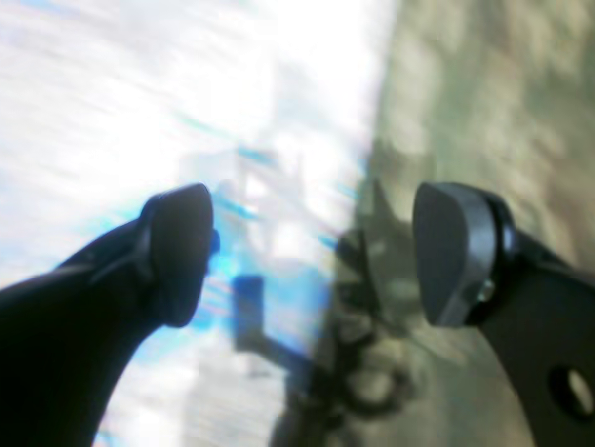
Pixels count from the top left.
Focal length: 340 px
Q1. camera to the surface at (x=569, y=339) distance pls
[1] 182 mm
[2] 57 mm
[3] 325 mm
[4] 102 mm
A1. 2

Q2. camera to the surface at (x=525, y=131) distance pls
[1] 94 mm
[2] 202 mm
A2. 2

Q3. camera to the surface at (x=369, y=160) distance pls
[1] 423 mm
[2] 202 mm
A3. 2

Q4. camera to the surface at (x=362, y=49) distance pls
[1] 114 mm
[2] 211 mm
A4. 2

